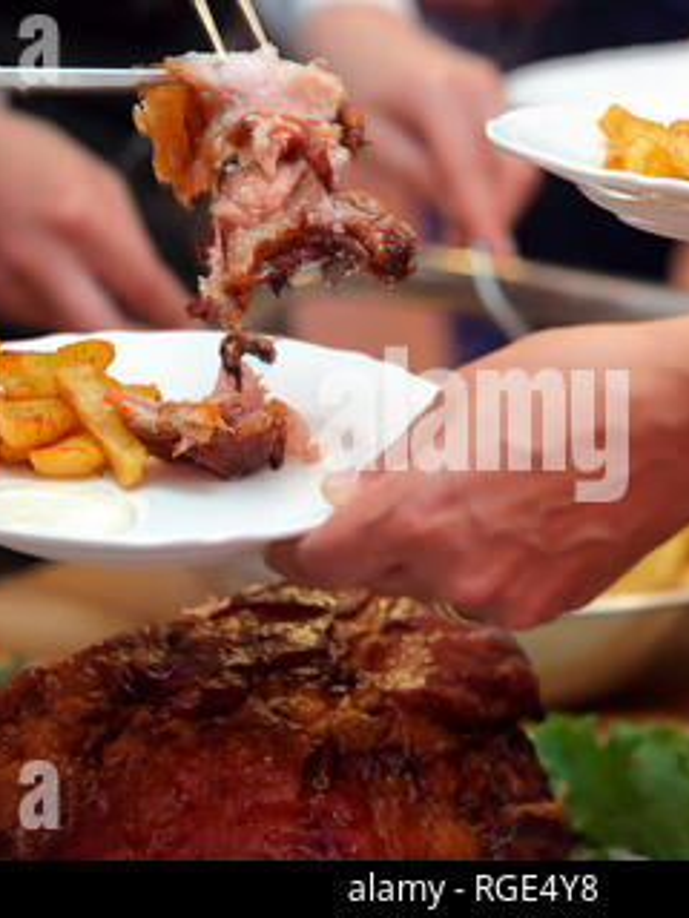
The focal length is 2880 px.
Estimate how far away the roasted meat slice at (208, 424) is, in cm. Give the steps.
Edge pixels: (109, 395), (317, 456)
Physical span: about 8.0 cm
Span in pixels = sqrt((317 - 109)^2 + (456 - 395)^2) = 217 px
Depth = focal length * physical span / span in pixels = 2880 * 8.0 / 217 = 106.2 cm
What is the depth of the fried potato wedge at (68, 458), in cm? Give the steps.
Edge pixels: (30, 467), (103, 451)
Physical span: about 2.7 cm
Span in pixels = sqrt((103 - 30)^2 + (467 - 451)^2) = 75 px
Depth = focal length * physical span / span in pixels = 2880 * 2.7 / 75 = 103.7 cm
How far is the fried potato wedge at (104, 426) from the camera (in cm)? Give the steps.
Edge pixels: (72, 365), (143, 482)
Physical span: about 5.1 cm
Span in pixels = sqrt((143 - 72)^2 + (482 - 365)^2) = 137 px
Depth = focal length * physical span / span in pixels = 2880 * 5.1 / 137 = 107.2 cm
